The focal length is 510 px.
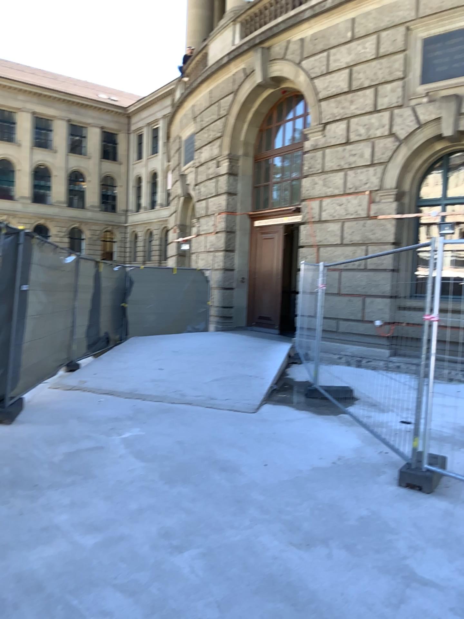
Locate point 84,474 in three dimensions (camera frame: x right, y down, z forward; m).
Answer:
(-1.13, 1.26, 3.91)

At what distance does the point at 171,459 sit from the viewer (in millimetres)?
4340

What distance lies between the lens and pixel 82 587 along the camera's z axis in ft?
8.11

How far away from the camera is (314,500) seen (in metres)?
3.67

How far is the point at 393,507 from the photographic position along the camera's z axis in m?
3.63

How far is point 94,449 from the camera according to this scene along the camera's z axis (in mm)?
4480

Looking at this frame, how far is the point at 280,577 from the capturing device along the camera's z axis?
2641 millimetres

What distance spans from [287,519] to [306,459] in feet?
4.16

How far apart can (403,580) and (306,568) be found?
503 mm

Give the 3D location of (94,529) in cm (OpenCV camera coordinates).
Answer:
(-82, 131, 304)

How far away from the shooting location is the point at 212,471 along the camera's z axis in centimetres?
411

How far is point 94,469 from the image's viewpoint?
402 centimetres

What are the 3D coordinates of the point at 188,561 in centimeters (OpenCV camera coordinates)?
(-24, 136, 275)

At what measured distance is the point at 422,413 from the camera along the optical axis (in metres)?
4.12
